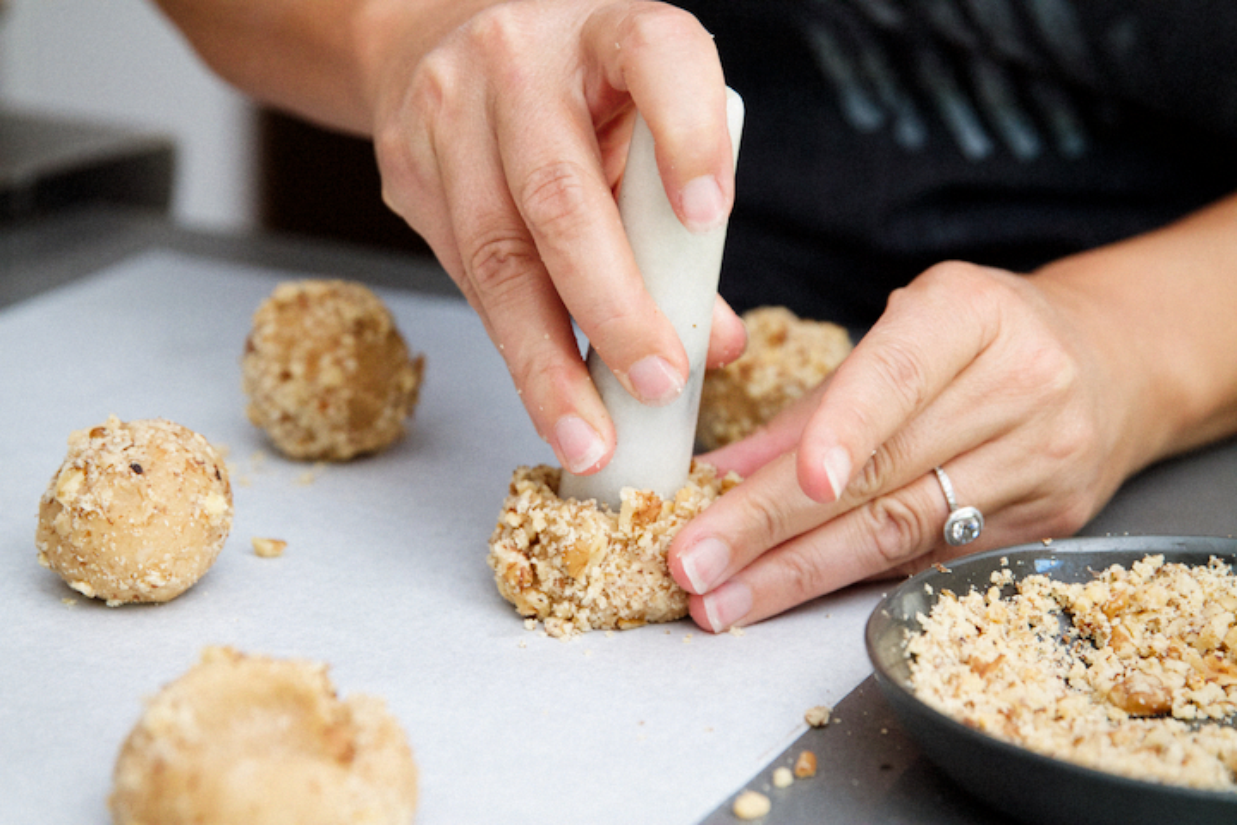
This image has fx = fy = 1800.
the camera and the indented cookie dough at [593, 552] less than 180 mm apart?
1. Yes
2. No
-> 2
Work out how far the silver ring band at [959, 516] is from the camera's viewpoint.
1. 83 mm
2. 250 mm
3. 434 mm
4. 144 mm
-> 3
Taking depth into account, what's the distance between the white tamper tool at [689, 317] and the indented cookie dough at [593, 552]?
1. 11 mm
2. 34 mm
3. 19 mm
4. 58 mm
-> 4
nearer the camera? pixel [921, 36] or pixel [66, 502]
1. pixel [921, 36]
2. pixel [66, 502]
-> 2
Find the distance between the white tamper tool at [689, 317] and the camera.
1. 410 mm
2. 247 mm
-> 1
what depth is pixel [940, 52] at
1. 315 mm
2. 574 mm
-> 2
